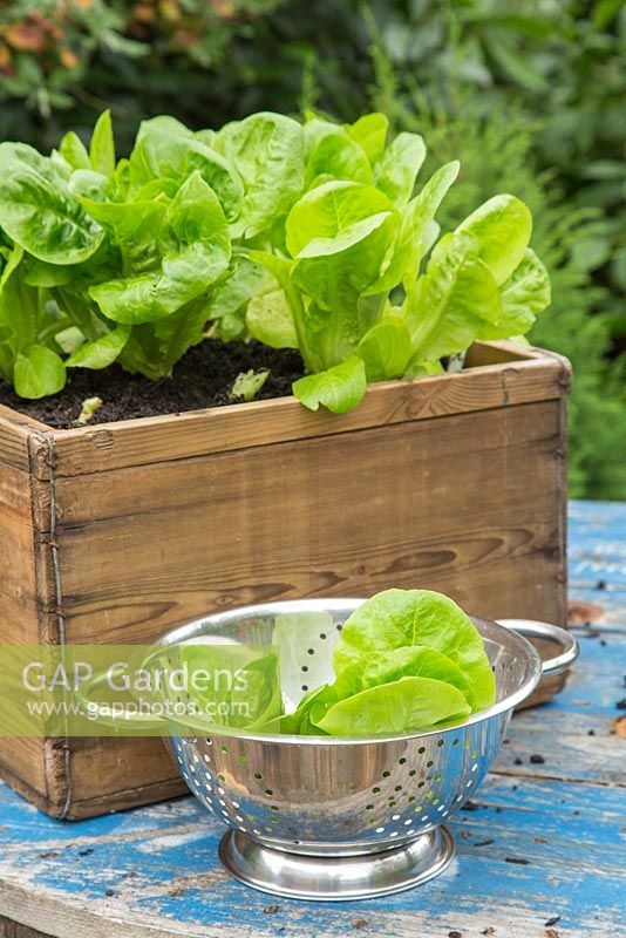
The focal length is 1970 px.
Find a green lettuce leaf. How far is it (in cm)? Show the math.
Position in the image: (417, 630)
Opposite edges: (351, 616), (485, 653)
Apparent size = √((485 − 351)² + (653 − 616)²) = 139 px
Physical size ≈ 8.8 cm
Distance from the camera = focal length × physical size ÷ apparent size = 1970 × 8.8 ÷ 139 = 124.7 cm
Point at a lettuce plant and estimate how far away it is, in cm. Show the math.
Position in the image: (388, 266)
Opposite edges: (250, 306), (533, 255)
Apparent size = √((533 − 250)² + (306 − 255)²) = 288 px
Physical size ≈ 21.1 cm
Distance from the camera = focal length × physical size ÷ apparent size = 1970 × 21.1 ÷ 288 = 144.3 cm
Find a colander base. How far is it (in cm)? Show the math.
Position in the image: (337, 869)
Opposite edges: (229, 871), (449, 862)
Apparent size = √((449 − 229)² + (871 − 862)²) = 220 px
Physical size ≈ 14.3 cm
Distance from the camera = focal length × physical size ÷ apparent size = 1970 × 14.3 ÷ 220 = 128.1 cm
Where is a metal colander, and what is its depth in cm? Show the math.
Position in the image: (347, 779)
Opposite edges: (213, 814), (576, 652)
Apparent size = √((576 − 213)² + (814 − 652)²) = 398 px
Physical size ≈ 25.0 cm
Distance from the camera = focal length × physical size ÷ apparent size = 1970 × 25.0 ÷ 398 = 123.7 cm
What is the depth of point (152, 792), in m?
1.406
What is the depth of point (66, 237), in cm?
138.6
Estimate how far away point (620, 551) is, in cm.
191.2
